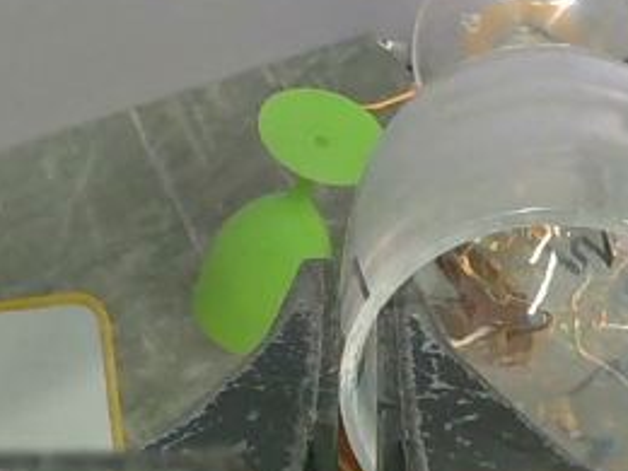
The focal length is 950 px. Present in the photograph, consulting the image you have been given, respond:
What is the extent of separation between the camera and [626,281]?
17.0cm

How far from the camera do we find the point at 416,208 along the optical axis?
0.482ft

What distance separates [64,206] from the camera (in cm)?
77.8

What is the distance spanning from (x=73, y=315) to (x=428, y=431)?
0.50 m

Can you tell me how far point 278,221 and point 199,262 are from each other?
22.5cm

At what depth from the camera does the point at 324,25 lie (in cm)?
99.2

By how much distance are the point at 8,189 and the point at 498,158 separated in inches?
26.74

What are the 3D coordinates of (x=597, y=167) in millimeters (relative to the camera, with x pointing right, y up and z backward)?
(45, 11, -148)

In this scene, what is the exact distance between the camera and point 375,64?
103.8 centimetres

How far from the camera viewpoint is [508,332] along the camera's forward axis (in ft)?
0.58

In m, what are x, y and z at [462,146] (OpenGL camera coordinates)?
(0.025, 0.015, -0.156)

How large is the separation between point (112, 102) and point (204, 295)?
31.1 cm

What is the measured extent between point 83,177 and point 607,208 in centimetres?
70.6

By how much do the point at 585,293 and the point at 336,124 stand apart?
14.90 inches

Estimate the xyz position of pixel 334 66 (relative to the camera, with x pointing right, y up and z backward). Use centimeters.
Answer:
(2.3, 18.2, -101.0)

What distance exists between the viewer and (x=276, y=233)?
570mm

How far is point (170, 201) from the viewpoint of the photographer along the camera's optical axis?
2.680ft

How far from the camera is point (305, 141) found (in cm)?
52.5
